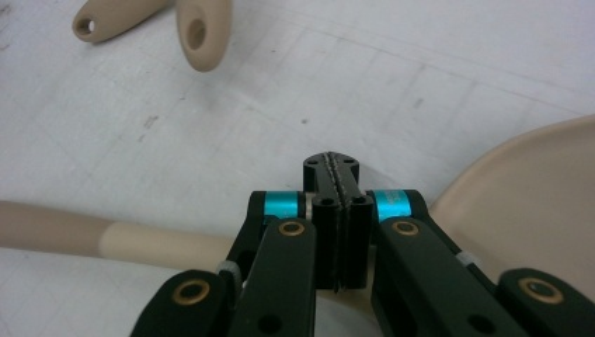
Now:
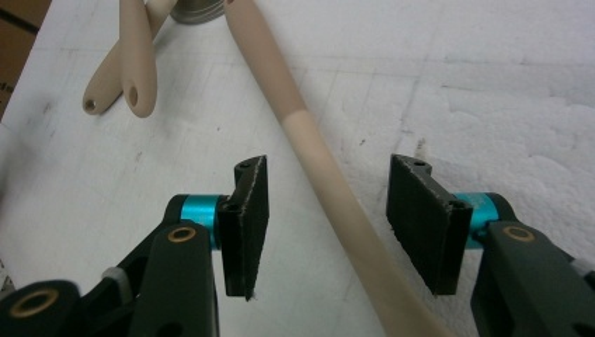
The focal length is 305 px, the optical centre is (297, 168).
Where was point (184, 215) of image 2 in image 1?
on the gripper
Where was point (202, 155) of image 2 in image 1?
[270, 152]
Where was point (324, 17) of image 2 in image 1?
[513, 18]
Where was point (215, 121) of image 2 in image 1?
[300, 109]
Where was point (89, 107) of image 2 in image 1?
[81, 28]
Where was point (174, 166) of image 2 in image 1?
[215, 154]
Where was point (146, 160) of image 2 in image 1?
[164, 131]
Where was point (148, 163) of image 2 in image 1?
[166, 136]
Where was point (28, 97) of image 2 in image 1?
out of view
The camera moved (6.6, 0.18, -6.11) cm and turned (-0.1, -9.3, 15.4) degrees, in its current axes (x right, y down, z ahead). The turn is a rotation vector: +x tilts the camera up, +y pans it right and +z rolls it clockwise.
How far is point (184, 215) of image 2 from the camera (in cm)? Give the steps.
Match in image 1: it moves with the camera, so can't triangulate
Depth by eye ≈ 7.8 cm
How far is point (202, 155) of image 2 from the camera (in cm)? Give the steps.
Match in image 1: (270, 152)
Lens distortion: small
Corrected for the turn = (270, 152) rotated by (0.1, 9.3, -15.4) degrees = (316, 153)
Disparity in x = 316 - 202 = 114 px
Pixels from centre = 316 - 297 = 19 px
Depth = (focal length * move right - pixels from centre * move ahead) / disparity = (305 * 6.6 - 19 * (-6.11)) / 114 = (2013 - (-116.09)) / 114 = 2129.09 / 114 = 18.7 cm
